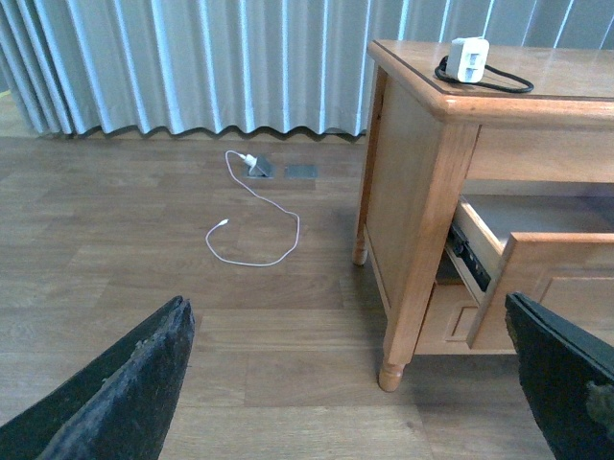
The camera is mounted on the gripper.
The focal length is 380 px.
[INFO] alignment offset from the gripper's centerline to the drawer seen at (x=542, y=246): 7.7 in right; 4.2 in down.
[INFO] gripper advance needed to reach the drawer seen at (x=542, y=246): 8.0 in.
